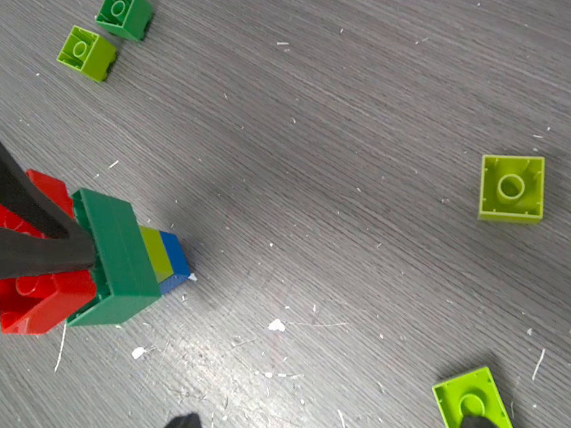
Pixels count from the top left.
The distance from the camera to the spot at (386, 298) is 9.8 in.
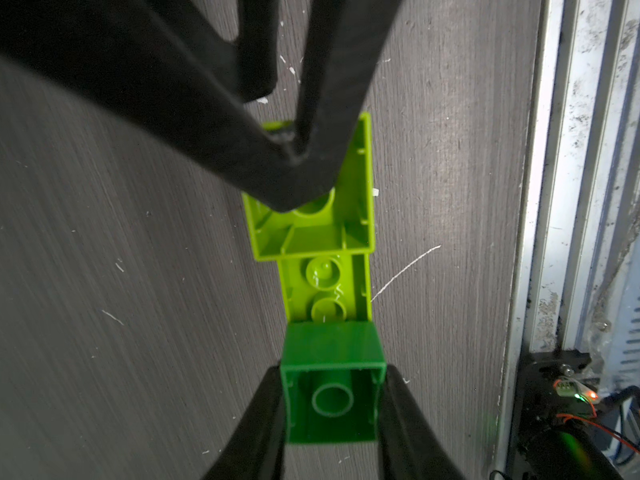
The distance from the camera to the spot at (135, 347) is 10.7 in.
